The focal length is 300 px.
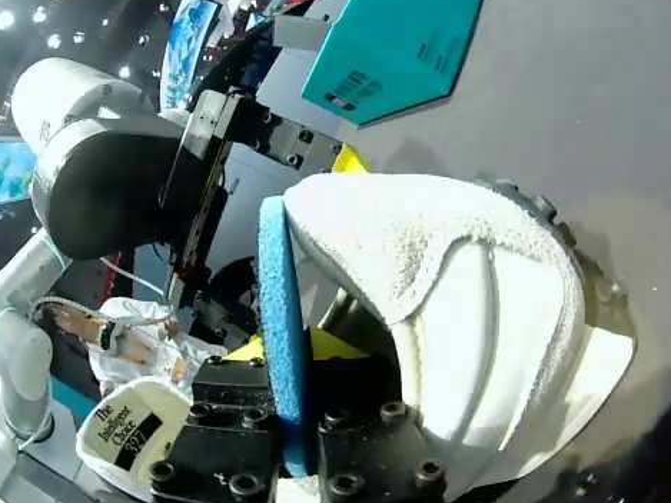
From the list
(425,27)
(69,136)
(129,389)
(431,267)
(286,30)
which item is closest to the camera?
(431,267)

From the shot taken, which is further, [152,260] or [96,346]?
[152,260]

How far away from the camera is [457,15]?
0.25 metres

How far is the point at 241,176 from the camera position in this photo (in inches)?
92.92

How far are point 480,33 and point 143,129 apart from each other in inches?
13.26

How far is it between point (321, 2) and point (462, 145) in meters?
2.78

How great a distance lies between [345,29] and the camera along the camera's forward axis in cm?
23.4

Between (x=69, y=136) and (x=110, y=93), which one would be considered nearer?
(x=69, y=136)

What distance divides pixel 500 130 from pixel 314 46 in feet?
2.32

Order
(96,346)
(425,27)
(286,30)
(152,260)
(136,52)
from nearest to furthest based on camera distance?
(425,27) < (286,30) < (96,346) < (152,260) < (136,52)

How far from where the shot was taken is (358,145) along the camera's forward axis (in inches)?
21.72

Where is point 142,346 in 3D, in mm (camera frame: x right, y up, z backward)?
(-878, -474, -1162)

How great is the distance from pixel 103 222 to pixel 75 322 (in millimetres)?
1479

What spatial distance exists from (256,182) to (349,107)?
204.6 cm

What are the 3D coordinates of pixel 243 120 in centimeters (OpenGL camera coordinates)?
(-4.2, 6.1, -12.7)

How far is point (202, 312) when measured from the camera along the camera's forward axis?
6.68 inches

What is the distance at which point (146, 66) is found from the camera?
14.094ft

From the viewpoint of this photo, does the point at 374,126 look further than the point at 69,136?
Yes

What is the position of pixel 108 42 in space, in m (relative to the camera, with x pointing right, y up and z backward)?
(-3.951, 3.665, -3.246)

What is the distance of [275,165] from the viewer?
2.39m

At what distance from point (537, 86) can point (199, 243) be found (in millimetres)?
249

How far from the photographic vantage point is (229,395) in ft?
0.23

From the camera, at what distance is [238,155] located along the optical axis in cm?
229.8
